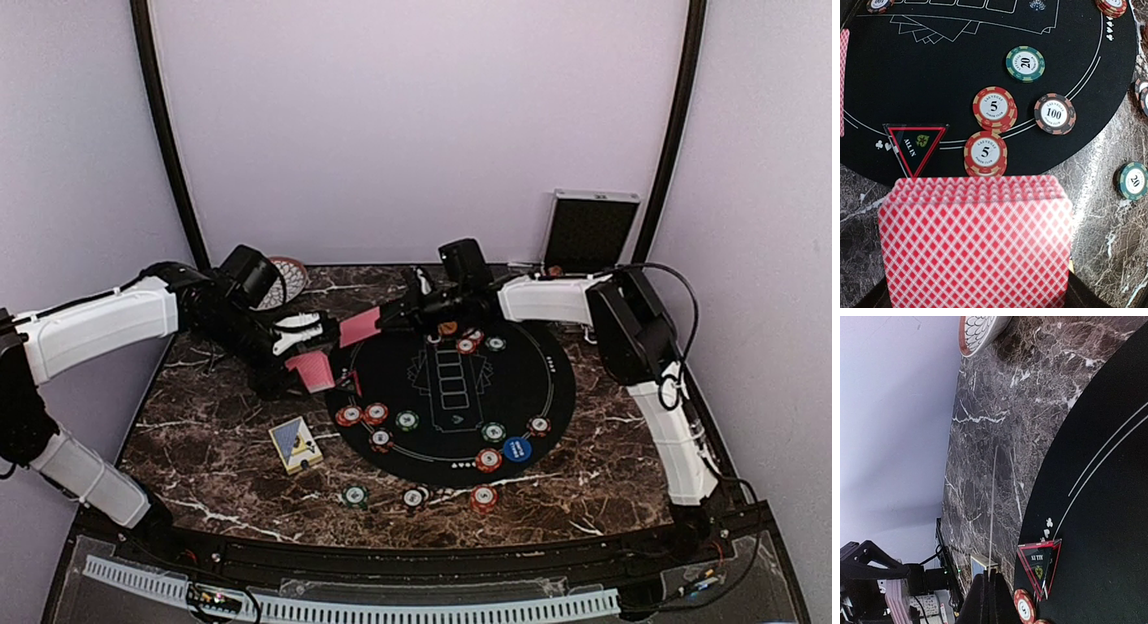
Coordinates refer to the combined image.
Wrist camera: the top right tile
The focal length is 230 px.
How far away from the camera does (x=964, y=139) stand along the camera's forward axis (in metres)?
0.217

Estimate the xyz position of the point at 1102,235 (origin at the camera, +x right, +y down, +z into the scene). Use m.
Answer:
(0.116, 0.085, 0.213)

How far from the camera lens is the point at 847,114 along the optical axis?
21.9cm

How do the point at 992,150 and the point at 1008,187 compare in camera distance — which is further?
the point at 992,150

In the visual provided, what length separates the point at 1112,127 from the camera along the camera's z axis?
0.220 m

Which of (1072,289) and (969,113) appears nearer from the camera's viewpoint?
(1072,289)

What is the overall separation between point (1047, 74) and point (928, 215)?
0.200 m

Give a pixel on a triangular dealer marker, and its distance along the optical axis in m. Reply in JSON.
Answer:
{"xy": [916, 147], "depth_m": 0.212}

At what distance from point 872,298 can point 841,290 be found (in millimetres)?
249

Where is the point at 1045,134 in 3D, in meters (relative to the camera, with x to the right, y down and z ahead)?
(0.050, -0.019, 0.217)

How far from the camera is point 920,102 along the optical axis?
21.9 centimetres

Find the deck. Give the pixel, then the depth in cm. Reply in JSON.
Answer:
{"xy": [974, 241], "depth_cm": 6.6}

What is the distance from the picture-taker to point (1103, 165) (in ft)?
0.713

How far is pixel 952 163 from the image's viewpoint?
0.215m

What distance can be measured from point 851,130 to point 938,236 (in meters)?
0.216

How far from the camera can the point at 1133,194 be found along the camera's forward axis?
20.5cm

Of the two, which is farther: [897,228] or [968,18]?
[968,18]

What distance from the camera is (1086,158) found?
218 mm

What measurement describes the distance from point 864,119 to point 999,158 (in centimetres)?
15.3
